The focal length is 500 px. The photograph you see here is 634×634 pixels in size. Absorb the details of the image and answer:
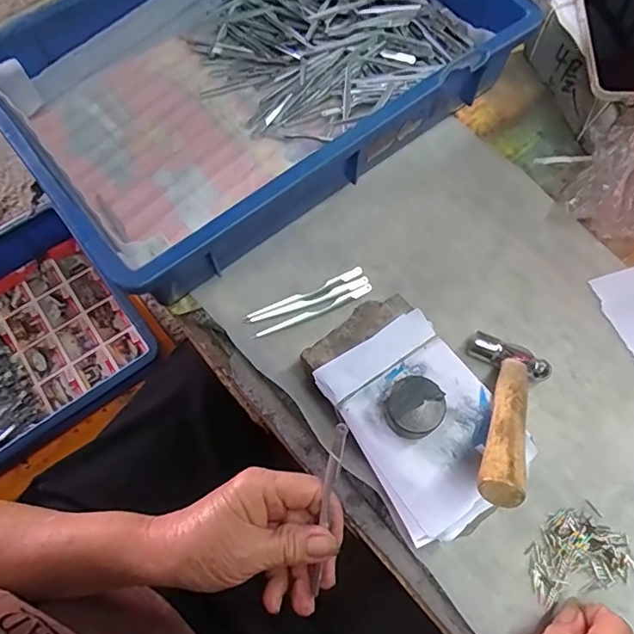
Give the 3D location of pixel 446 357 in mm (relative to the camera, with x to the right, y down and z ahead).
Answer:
(93, 29, 359)

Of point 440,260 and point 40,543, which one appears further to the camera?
point 440,260

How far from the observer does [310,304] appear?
41.8cm

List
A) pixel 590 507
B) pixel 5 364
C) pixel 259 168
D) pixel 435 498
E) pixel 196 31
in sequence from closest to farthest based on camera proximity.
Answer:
pixel 435 498 < pixel 590 507 < pixel 259 168 < pixel 196 31 < pixel 5 364

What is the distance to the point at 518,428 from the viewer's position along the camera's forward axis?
0.305 m

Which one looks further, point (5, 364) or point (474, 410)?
point (5, 364)

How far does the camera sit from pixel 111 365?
681 millimetres

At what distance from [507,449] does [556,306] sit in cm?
17.6

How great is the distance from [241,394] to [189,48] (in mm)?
349

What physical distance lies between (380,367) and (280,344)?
9.0cm

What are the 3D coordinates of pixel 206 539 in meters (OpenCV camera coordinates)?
(-0.060, 0.123, 0.275)

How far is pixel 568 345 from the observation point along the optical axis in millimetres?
401

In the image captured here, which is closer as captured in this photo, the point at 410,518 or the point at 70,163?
the point at 410,518

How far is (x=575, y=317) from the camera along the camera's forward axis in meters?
0.409

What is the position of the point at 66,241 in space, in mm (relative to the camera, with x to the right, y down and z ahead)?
(-357, -107, 730)

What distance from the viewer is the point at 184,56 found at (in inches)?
20.01

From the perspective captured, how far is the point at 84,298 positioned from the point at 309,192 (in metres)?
0.444

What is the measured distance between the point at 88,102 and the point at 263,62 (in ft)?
0.559

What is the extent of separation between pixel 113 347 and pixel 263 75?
0.401 meters

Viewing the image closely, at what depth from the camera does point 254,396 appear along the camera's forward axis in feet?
1.317

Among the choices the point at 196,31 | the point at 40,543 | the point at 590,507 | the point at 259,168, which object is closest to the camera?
the point at 40,543

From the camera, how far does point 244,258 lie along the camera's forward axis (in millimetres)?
435

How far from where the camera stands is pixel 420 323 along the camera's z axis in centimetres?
36.9
